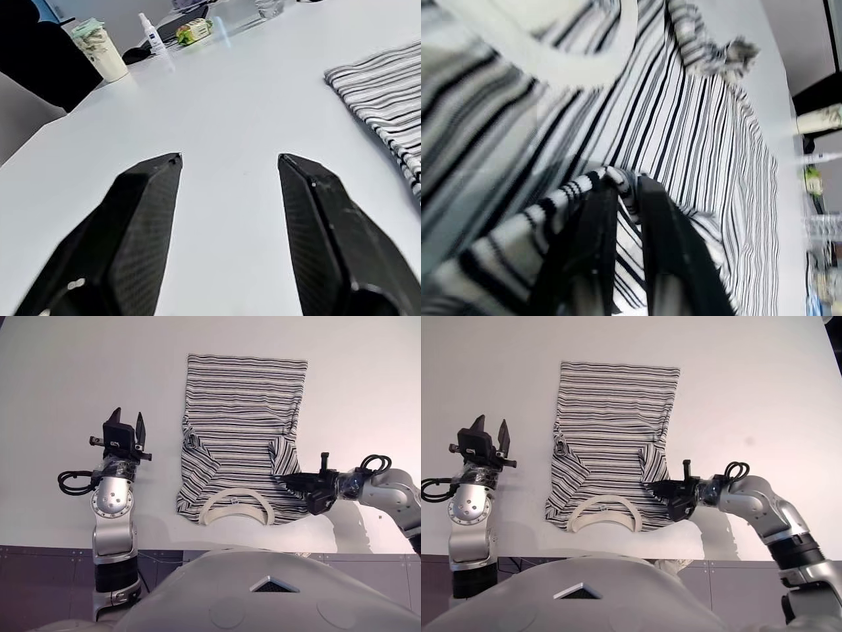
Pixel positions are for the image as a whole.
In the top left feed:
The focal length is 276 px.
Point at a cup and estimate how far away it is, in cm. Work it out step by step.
Location: (101, 51)
Opposite edges: (87, 58), (113, 44)
Size in the image = √((113 − 87)² + (58 − 44)²) = 30 px
Physical size ≈ 7.8 cm
Depth = focal length × physical size ÷ size in the image = 276 × 7.8 ÷ 30 = 71.8 cm
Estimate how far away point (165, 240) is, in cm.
7.9
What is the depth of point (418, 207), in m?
0.174
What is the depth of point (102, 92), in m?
0.753
